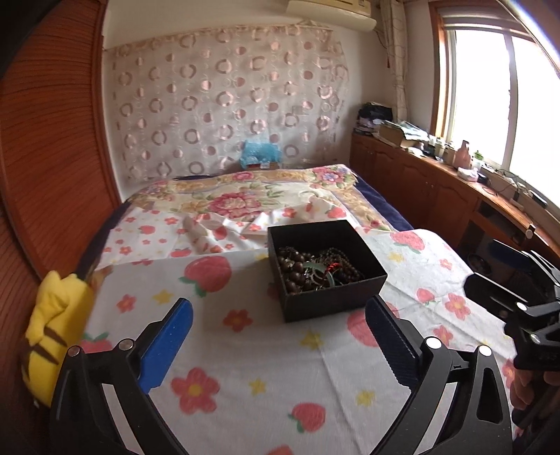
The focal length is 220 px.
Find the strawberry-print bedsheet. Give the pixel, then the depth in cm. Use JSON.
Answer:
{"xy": [245, 368], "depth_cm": 19.9}

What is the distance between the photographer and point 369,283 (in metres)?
0.23

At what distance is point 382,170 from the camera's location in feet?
5.58

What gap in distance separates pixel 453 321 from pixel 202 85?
2.13 meters

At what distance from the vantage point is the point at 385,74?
1.58 m

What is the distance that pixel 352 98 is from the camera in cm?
178.3

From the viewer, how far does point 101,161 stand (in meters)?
0.81

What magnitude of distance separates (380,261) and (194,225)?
2.498 feet

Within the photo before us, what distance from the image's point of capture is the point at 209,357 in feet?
0.67

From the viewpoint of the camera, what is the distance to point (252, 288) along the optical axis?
291 millimetres

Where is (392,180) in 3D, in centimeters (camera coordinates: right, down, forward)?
(95.2, -48.5, 159.2)

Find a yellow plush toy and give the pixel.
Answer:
(56, 336)

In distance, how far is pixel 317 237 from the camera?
331 millimetres

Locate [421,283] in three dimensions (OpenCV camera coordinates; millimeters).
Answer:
(230, 74, 290)

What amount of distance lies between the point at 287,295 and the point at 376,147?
76.39 inches

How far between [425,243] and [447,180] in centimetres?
109.5

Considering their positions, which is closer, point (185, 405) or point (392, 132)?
point (185, 405)

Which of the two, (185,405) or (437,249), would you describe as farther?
(437,249)

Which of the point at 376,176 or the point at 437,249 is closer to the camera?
the point at 437,249

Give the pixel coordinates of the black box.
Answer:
(325, 266)
